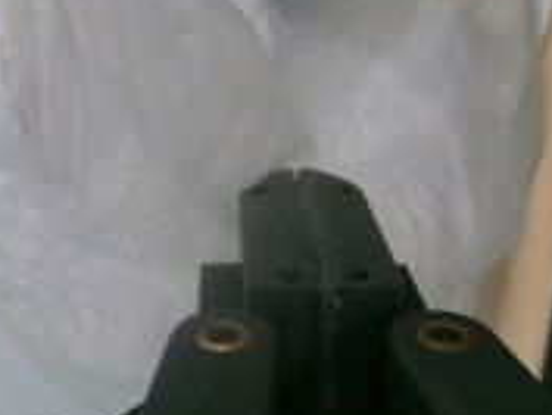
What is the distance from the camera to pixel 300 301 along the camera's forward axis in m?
0.08

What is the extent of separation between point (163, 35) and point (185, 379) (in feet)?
0.25

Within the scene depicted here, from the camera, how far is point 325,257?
8.9 centimetres

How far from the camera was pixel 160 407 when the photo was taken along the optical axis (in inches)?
2.43

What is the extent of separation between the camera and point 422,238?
14.5 cm

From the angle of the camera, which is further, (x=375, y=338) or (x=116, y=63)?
(x=116, y=63)

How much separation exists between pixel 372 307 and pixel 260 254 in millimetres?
16

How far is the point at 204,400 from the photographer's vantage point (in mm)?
63

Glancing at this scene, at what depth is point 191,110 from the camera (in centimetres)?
12.2

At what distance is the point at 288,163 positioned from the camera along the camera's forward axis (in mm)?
131

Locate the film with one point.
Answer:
(263, 120)

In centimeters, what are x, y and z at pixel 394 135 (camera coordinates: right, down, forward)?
(2.5, -1.5, 14.5)

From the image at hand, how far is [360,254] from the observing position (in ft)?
0.29

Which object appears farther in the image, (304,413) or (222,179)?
(222,179)

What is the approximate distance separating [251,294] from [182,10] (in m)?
0.07

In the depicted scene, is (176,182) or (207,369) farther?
(176,182)

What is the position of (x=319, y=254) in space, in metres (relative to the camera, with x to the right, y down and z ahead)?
(0.006, 0.006, 0.090)

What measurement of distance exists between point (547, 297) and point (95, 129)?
0.14m
